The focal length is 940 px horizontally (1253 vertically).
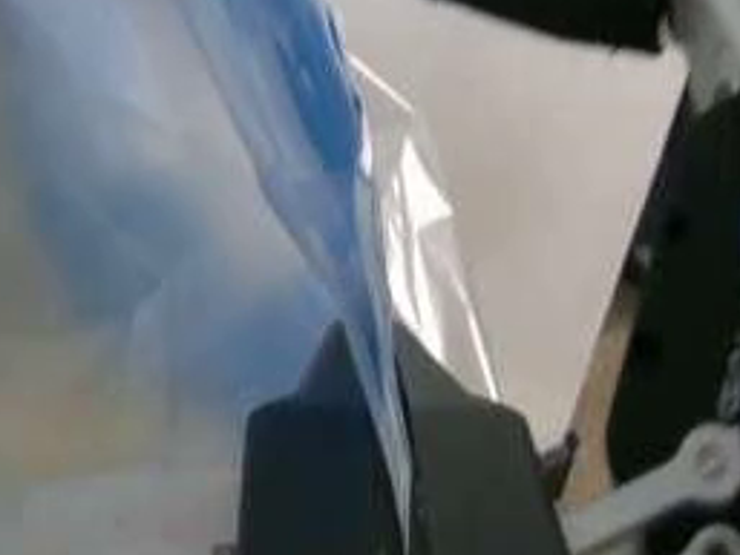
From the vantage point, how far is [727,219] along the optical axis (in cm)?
19.1

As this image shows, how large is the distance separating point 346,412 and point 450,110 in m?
0.41

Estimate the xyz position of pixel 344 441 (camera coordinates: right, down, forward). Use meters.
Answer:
(-0.003, 0.015, 0.115)

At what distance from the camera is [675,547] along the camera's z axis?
0.582ft

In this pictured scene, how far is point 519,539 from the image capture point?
3.98 inches

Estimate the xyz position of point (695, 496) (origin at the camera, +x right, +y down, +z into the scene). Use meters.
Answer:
(0.059, 0.030, 0.174)

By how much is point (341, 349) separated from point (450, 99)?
0.39 metres

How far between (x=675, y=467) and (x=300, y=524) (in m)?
0.10

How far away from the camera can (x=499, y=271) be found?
619 mm

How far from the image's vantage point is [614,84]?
0.61 metres

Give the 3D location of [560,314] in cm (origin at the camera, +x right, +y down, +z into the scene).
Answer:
(13.8, 2.2, 69.9)

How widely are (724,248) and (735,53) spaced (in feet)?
0.11

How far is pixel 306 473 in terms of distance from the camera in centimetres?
11.0

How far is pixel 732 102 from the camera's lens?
19.9cm

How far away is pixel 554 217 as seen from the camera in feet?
2.07

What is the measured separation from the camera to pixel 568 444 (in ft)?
2.65
